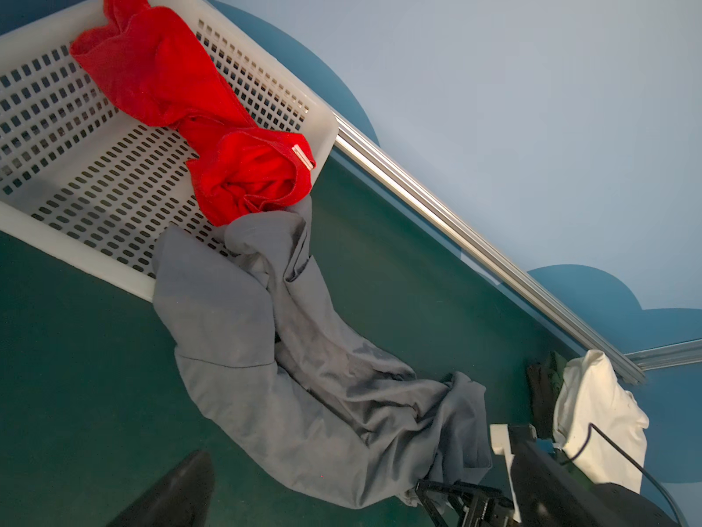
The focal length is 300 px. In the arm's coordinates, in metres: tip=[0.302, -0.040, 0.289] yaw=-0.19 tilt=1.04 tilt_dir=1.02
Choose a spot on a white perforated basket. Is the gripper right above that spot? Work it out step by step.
White perforated basket: pixel (77, 178)
Going straight down, the gripper lands at: (217, 440)
Error right in the image ~ -0.188 m
Error up in the image ~ 0.234 m
Image right, in the arm's axes = (cos(yaw), sin(yaw)) = (cos(-0.19), sin(-0.19)) = (0.982, -0.189)
Image up, in the arm's axes = (-sin(yaw), cos(yaw)) = (0.189, 0.982)
Move = error right * image right + error up * image up = -0.188 * (0.982, -0.189) + 0.234 * (0.189, 0.982) = (-0.140, 0.265) m
New position = tip + move = (0.302, -0.040) + (-0.140, 0.265) = (0.162, 0.225) m
Distance to move = sqrt((-0.140)**2 + 0.265**2) = 0.300 m
Lined up (within 0.02 m)? 0.300 >= 0.02, so no
